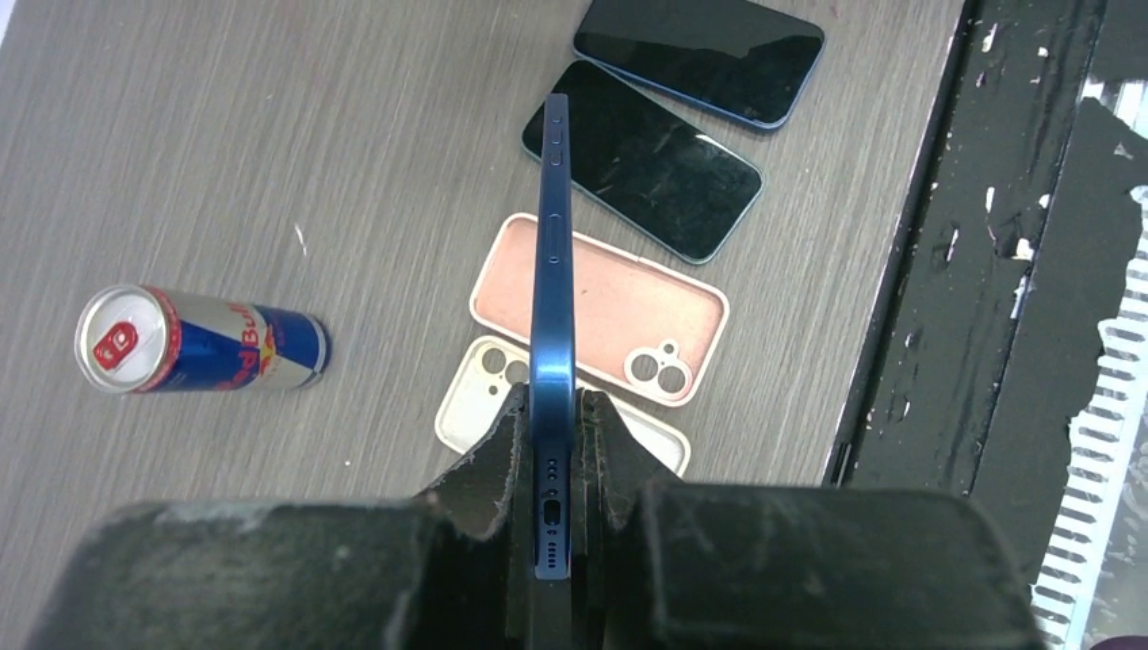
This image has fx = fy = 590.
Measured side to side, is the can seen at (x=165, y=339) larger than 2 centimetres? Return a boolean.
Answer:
True
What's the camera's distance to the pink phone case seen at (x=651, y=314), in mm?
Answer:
357 millimetres.
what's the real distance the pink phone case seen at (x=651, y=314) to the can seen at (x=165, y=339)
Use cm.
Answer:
25.4 centimetres.
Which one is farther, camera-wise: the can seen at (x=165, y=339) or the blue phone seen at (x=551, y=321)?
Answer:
The can.
